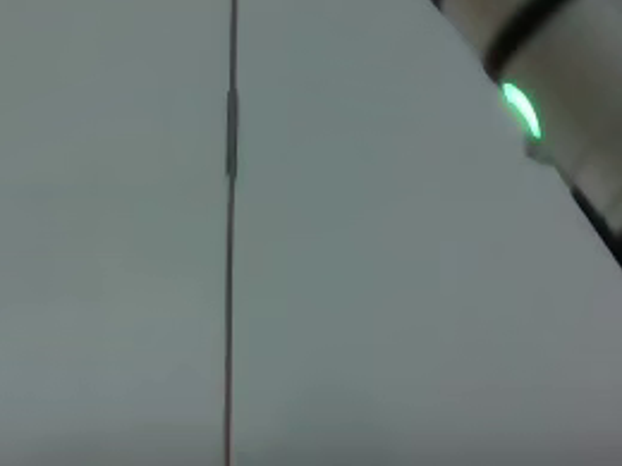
depth reading for the point at (x=326, y=400): 30.1 inches.
estimated 3D distance, the point at (x=434, y=457) to the point at (x=211, y=271): 6.3 inches.
range to the point at (x=496, y=125): 29.6 inches.
real distance the point at (x=604, y=299) to the point at (x=496, y=125): 4.4 inches.
3D dist the point at (x=345, y=328) to the point at (x=326, y=400): 1.6 inches.
camera range to the point at (x=211, y=271): 29.0 inches.
distance from camera to the point at (x=434, y=457): 30.9 inches.
